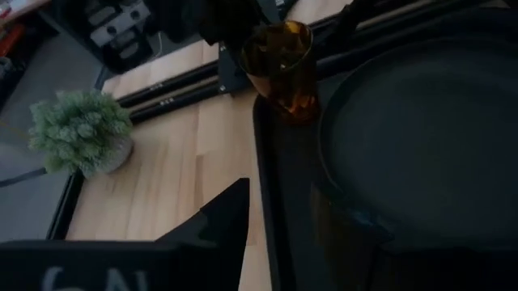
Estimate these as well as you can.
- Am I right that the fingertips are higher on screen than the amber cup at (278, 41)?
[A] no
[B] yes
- [A]
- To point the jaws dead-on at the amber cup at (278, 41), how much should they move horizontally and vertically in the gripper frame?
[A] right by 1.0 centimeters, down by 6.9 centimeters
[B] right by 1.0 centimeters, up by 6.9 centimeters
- [B]
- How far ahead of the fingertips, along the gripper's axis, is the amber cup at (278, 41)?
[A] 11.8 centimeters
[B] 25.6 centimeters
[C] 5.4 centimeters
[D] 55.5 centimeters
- [B]
